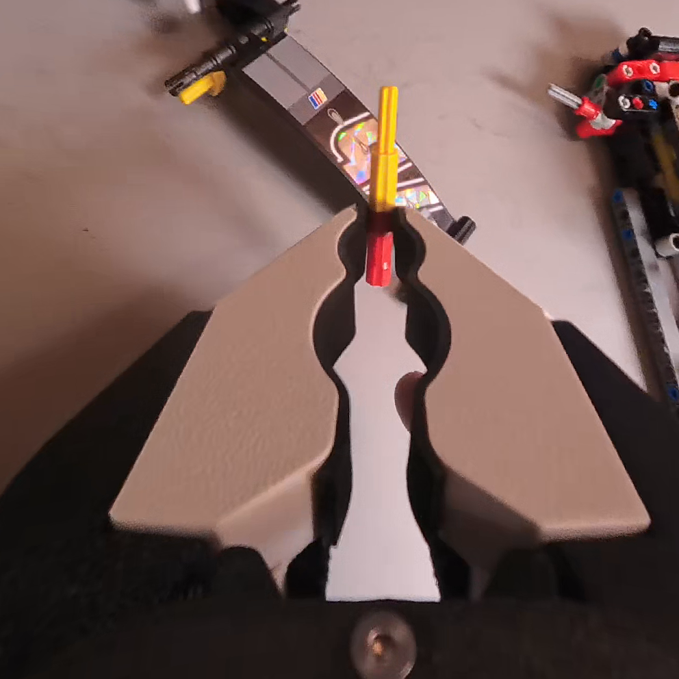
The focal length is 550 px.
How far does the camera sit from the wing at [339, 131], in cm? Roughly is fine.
16 cm.
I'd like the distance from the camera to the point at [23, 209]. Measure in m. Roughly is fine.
0.16 m.
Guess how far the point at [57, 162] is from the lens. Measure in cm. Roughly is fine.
16 cm.
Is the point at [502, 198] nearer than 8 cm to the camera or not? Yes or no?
No.
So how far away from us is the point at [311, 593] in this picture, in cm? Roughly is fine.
17 cm.
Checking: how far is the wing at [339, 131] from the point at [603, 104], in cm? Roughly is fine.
12 cm.
